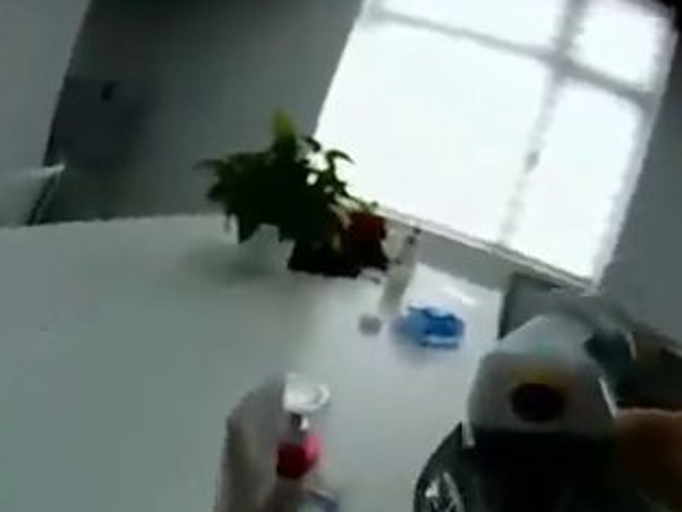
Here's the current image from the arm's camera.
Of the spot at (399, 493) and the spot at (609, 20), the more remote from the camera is the spot at (609, 20).
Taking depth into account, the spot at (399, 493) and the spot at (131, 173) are 2.84 metres apart.
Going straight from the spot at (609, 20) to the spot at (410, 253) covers 1.83 metres.
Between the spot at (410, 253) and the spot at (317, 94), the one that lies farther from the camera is the spot at (317, 94).
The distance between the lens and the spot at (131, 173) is 2.75 metres.
